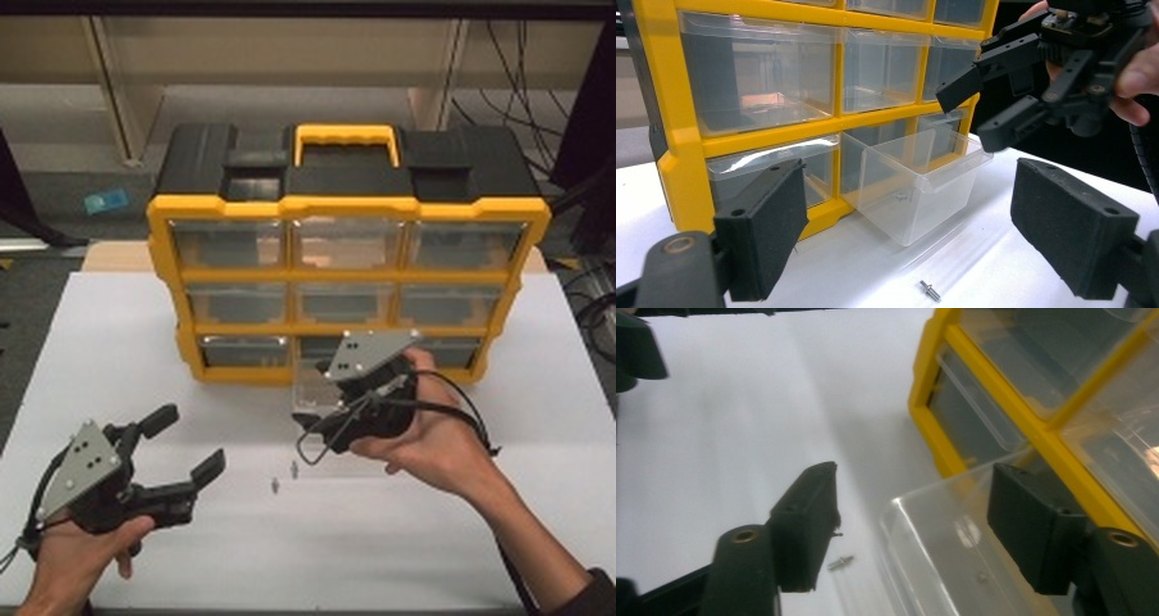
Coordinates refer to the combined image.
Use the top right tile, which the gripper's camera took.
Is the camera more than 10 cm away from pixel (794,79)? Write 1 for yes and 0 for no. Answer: 1
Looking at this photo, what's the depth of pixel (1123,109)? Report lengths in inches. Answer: Maybe 8.3 in.
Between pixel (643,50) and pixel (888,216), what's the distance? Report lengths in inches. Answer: Close to 8.3 in.
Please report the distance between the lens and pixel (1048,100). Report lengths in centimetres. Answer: Roughly 16.8 cm from the viewpoint.
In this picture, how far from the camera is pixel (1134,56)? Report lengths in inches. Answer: The depth is 6.7 in.
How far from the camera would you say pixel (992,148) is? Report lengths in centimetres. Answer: Roughly 18.0 cm.
